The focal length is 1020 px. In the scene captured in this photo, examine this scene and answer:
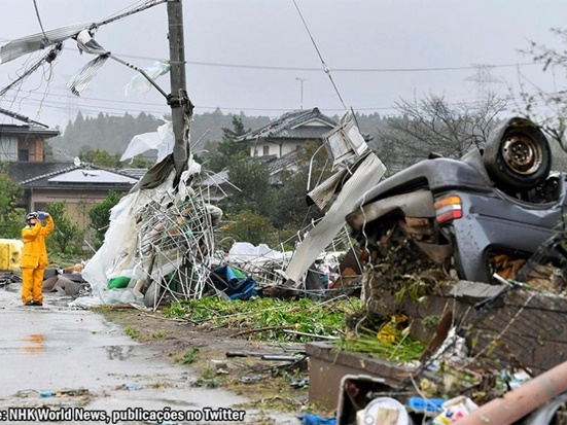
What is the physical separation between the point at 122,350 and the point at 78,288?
1206cm

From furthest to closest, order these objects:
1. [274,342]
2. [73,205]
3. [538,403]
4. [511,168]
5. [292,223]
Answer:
[73,205] → [292,223] → [274,342] → [511,168] → [538,403]

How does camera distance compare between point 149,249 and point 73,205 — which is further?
point 73,205

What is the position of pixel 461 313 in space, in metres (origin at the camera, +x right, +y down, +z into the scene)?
(1.20, 0.68, 6.88)

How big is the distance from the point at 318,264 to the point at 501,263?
11434 mm

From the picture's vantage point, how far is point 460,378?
19.9 feet

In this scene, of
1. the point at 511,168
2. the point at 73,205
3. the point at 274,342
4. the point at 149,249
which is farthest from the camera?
the point at 73,205

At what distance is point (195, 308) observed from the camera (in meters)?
16.4

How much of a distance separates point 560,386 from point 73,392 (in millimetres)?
4277

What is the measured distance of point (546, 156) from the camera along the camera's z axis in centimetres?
808

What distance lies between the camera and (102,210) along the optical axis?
132 ft

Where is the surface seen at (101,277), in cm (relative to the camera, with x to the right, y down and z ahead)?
(-341, 121, 1918)

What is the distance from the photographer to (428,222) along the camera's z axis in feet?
25.9

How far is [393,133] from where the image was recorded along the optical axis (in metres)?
38.9

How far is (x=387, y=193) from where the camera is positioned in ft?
27.6

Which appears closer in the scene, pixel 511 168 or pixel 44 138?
pixel 511 168

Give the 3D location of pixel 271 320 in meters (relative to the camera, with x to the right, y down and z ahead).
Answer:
(-0.16, 1.41, 13.34)

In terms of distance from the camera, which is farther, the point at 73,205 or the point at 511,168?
the point at 73,205

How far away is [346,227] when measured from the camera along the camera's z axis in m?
17.3

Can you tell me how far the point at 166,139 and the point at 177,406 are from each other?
44.3ft

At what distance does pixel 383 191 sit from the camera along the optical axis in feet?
27.7

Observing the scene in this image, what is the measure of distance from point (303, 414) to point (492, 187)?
226cm

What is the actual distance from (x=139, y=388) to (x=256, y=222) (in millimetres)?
25394
